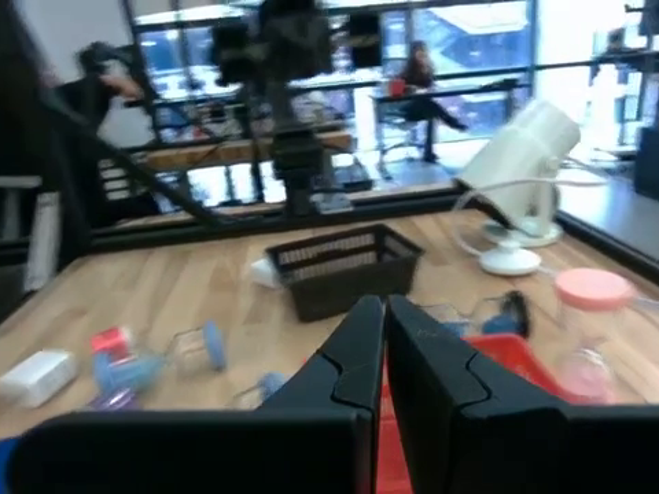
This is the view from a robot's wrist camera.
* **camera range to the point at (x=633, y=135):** 3.42 m
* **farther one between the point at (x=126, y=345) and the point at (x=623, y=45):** The point at (x=623, y=45)
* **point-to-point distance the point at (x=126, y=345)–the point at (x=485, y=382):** 0.42 m
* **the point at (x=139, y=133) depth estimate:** 2.08 m
